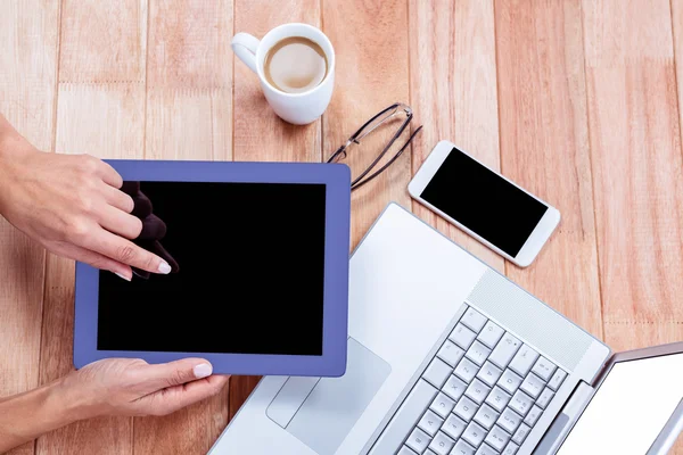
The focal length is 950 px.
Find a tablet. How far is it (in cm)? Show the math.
Location: (231, 272)
Opposite edges: (74, 322), (347, 233)
Span in pixels = sqrt((347 - 74)^2 + (322 - 233)^2) = 287 px
Real span ≈ 24.9 cm
Depth = focal length * real span / span in pixels = 950 * 24.9 / 287 = 82.4 cm
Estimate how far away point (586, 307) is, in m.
0.913
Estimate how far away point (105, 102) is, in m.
0.931
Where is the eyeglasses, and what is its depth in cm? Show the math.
Location: (370, 129)
Opposite edges: (351, 188), (409, 106)
Span in pixels = sqrt((409 - 351)^2 + (188 - 106)^2) = 100 px
Real span ≈ 9.9 cm
Depth = focal length * real span / span in pixels = 950 * 9.9 / 100 = 94.0 cm
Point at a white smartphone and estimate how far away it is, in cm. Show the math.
Location: (484, 204)
Opposite edges: (422, 165), (545, 241)
Span in pixels = sqrt((545 - 422)^2 + (241 - 165)^2) = 145 px
Real span ≈ 14.0 cm
Depth = focal length * real span / span in pixels = 950 * 14.0 / 145 = 91.7 cm
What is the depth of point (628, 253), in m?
0.921
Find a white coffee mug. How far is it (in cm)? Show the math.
Location: (277, 97)
Opposite edges: (247, 33), (321, 114)
Span in pixels = sqrt((321 - 247)^2 + (114 - 33)^2) = 110 px
Real span ≈ 9.9 cm
Depth = focal length * real span / span in pixels = 950 * 9.9 / 110 = 85.5 cm
